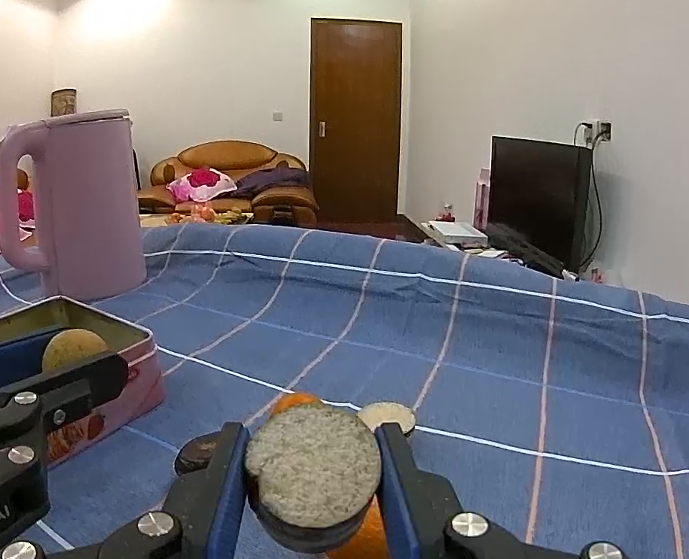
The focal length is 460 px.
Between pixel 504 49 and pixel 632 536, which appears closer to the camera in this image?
pixel 632 536

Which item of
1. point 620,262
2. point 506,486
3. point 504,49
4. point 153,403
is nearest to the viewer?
point 506,486

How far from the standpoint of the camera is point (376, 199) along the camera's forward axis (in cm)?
458.6

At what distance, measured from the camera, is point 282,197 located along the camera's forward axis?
3.41 m

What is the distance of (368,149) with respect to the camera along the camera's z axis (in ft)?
14.53

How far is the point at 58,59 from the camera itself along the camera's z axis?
3684 millimetres

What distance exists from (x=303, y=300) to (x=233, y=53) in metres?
4.28

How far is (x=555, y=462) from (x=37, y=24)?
16.401 ft

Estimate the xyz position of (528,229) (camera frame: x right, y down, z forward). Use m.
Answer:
(0.773, -0.217, 1.833)

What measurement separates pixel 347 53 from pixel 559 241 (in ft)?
10.96

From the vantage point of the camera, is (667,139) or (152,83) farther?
(152,83)

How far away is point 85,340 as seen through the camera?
0.494ft

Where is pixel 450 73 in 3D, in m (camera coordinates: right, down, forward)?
(0.803, -1.533, 3.132)

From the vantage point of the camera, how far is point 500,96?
2.35m

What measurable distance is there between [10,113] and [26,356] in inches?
167.50

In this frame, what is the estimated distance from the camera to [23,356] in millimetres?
143

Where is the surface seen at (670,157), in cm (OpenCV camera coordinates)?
(100.9, -39.3, 113.1)

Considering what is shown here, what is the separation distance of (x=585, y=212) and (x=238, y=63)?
11.918 feet

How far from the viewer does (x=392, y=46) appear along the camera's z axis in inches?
163.33

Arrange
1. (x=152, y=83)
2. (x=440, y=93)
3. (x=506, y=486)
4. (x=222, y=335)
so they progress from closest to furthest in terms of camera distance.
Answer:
(x=506, y=486)
(x=222, y=335)
(x=440, y=93)
(x=152, y=83)

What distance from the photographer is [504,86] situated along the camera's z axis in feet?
7.50

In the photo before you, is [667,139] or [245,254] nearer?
[245,254]

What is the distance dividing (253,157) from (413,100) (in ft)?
5.30
